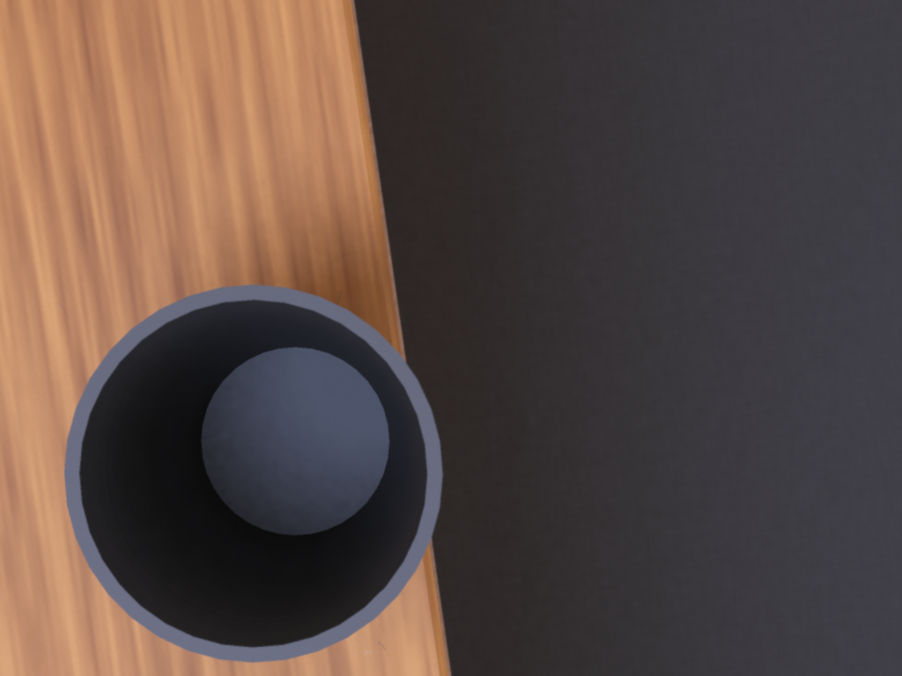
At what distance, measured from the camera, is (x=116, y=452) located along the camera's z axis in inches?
17.78

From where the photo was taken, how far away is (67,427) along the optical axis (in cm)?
53.4

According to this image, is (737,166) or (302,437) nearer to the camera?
(302,437)

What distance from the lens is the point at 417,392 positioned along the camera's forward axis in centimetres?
42.4

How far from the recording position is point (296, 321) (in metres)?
0.462

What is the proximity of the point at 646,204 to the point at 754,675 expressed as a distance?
0.279 m

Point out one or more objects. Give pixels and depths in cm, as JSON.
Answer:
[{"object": "cup", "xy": [253, 473], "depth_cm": 53.0}]

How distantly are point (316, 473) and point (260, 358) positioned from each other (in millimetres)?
32

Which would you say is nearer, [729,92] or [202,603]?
[202,603]

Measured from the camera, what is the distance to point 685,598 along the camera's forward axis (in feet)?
4.073

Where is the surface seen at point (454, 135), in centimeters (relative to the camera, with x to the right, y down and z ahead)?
(0.2, -11.7, 123.9)

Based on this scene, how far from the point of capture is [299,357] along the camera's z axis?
0.530 meters

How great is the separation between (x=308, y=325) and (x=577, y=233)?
78.6 centimetres

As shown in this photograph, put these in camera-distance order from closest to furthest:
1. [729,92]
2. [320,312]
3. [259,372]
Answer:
[320,312] → [259,372] → [729,92]

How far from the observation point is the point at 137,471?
1.537 feet

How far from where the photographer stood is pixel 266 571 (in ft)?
1.606

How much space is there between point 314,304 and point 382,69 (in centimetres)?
82.8

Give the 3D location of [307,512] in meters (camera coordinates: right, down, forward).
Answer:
(-0.035, 0.043, 0.530)
